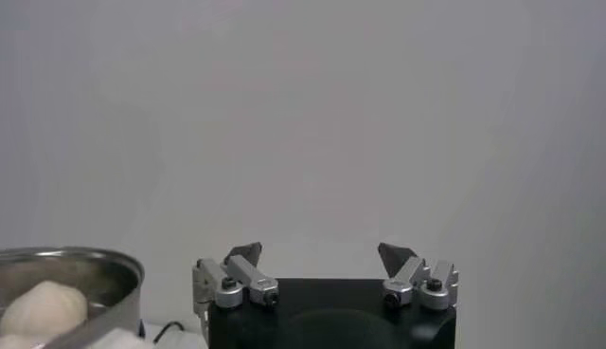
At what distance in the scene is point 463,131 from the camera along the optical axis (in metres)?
0.474

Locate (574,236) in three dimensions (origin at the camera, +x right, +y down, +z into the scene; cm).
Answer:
(39.5, 8.9, 45.3)

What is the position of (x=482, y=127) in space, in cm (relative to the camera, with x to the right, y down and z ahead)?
(26.7, -7.3, 46.8)

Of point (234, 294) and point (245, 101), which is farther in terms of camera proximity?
point (245, 101)

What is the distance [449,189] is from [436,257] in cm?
11.1

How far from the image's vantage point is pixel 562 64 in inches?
17.43

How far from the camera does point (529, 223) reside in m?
0.464

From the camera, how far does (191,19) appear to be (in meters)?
0.578

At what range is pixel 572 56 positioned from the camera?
44.1cm

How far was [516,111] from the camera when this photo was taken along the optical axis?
0.457m

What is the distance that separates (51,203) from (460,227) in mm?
837

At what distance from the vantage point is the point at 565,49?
0.442 metres

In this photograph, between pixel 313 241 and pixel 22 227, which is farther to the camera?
pixel 22 227

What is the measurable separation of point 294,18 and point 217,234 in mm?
414

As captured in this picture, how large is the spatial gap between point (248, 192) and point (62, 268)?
0.283m

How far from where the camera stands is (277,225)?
55.6 centimetres

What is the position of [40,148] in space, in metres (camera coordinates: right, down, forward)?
(-0.594, -0.061, 0.685)

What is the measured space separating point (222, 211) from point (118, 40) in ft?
1.331

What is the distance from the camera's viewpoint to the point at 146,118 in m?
0.609

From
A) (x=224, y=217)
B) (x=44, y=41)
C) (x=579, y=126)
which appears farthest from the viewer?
(x=44, y=41)

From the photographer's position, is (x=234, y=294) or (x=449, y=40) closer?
(x=234, y=294)

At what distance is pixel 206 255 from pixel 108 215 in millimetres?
243

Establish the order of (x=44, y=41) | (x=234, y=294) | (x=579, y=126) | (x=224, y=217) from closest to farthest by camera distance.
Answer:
(x=234, y=294) < (x=579, y=126) < (x=224, y=217) < (x=44, y=41)
